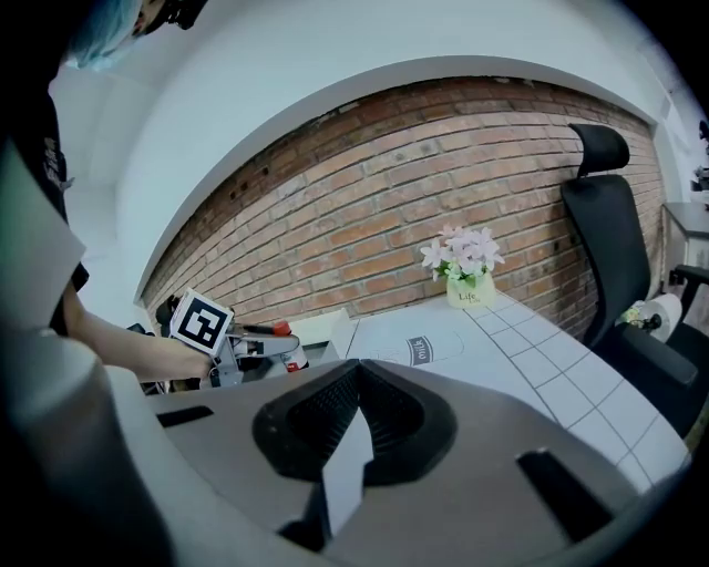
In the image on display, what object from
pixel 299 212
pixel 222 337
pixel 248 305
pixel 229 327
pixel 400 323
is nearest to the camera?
pixel 222 337

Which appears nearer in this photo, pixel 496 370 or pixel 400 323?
pixel 496 370

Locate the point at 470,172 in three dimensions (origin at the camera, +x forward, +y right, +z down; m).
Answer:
(0.395, 0.338, -0.324)

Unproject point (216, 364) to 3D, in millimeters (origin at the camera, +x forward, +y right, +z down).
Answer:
(176, -196, 118)

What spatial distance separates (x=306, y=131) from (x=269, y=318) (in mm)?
742

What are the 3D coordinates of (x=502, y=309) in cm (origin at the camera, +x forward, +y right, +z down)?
(30.2, 32.3, 6.6)

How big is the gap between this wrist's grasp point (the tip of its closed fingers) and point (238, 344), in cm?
20.3

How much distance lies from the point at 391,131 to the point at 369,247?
0.380 metres

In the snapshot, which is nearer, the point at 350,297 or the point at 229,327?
the point at 229,327

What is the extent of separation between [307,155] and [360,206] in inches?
10.49

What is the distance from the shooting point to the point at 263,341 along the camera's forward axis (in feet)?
0.750

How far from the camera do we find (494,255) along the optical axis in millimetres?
298

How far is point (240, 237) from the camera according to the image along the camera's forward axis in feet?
1.976

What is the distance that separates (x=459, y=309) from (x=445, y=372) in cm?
20.7

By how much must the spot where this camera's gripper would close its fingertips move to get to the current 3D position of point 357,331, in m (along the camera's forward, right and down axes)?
(0.373, 0.006, 0.099)

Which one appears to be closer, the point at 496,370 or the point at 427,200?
the point at 496,370

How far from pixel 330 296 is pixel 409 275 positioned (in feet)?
0.896

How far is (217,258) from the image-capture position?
2.163 feet

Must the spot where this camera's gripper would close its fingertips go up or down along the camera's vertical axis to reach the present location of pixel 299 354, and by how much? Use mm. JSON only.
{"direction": "down", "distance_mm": 81}

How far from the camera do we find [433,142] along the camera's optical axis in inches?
15.58

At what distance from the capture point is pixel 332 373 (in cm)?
8.8

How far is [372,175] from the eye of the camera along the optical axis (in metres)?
0.458

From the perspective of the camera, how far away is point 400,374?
85 millimetres

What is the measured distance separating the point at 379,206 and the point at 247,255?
0.550 meters

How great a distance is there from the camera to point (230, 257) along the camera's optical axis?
638 millimetres

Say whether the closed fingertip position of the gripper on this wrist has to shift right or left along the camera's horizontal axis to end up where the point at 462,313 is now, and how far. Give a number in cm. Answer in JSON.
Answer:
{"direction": "right", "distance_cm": 25.8}

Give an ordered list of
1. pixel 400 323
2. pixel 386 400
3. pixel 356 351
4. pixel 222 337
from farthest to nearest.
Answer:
pixel 400 323
pixel 356 351
pixel 222 337
pixel 386 400
